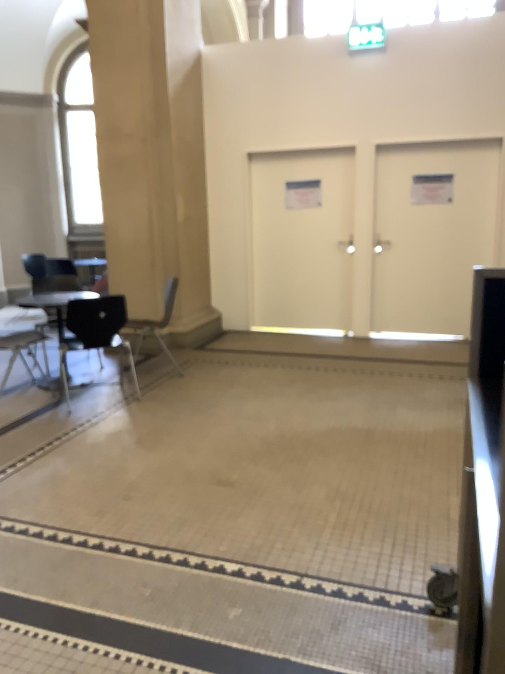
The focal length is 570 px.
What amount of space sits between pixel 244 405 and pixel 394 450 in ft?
4.06

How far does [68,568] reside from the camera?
2273 mm

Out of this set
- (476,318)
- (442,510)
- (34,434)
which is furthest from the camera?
(34,434)

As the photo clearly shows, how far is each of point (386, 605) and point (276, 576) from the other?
422mm

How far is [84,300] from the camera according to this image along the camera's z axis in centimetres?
425

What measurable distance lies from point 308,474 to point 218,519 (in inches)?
24.9

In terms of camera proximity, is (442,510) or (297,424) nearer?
(442,510)

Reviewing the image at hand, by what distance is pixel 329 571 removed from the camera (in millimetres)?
2215

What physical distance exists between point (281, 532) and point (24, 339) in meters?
2.63

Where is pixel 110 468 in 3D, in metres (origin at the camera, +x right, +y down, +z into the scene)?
(-0.79, 0.74, 3.14)

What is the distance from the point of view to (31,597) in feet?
6.95

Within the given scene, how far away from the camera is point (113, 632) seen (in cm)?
193

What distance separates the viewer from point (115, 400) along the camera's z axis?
4.31m

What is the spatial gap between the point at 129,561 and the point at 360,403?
2.25 m

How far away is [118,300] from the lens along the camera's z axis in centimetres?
422

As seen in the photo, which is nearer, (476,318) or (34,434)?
(476,318)

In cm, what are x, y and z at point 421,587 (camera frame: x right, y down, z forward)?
(62, 93, 212)

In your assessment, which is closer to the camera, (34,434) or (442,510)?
(442,510)

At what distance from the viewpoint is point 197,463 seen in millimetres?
3191

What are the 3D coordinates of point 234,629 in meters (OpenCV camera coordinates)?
(-0.07, 0.99, 1.91)

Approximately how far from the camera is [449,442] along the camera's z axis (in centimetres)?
338

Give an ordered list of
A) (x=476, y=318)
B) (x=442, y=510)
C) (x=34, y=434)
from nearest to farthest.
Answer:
(x=476, y=318)
(x=442, y=510)
(x=34, y=434)

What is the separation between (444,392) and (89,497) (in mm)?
2664
